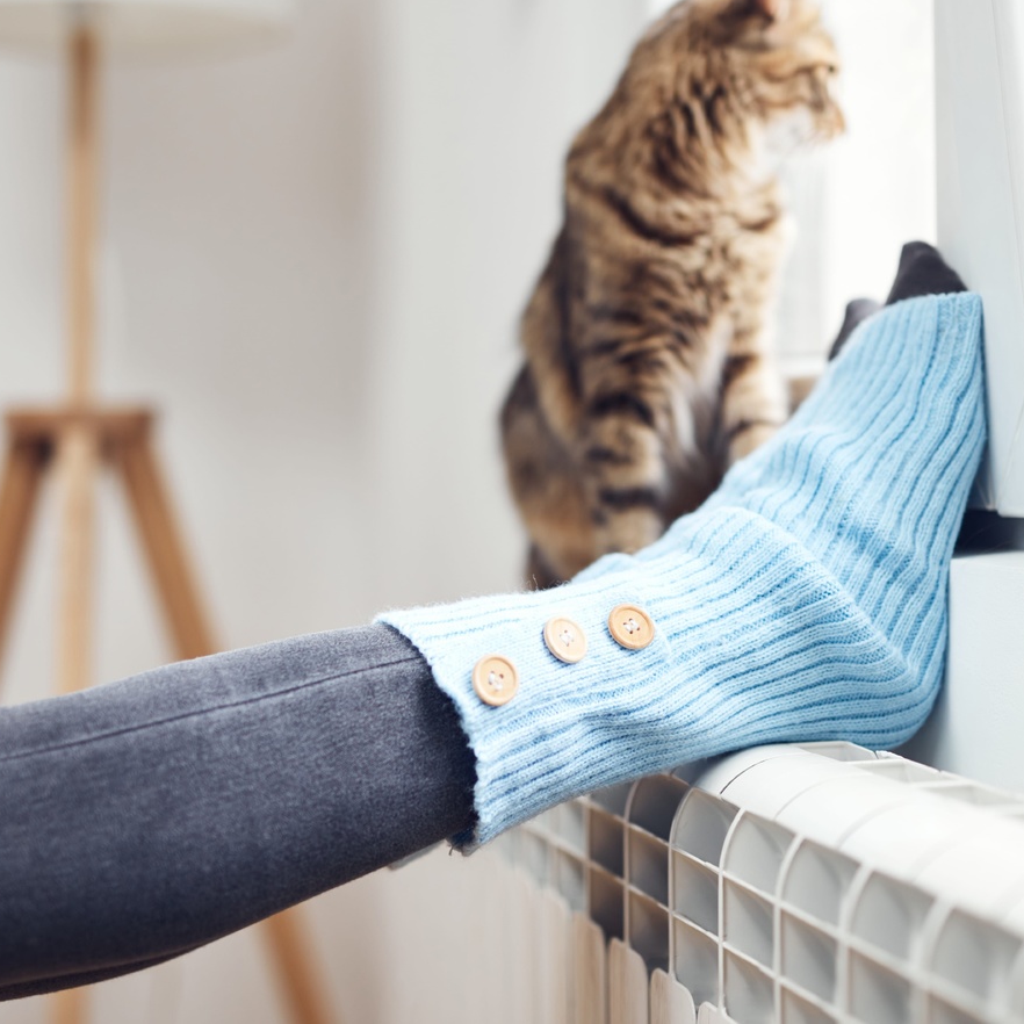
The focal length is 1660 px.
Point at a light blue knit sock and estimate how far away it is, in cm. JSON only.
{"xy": [744, 590], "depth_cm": 77.4}
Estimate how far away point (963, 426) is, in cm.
84.2
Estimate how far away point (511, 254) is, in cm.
157.5
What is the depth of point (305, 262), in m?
2.026
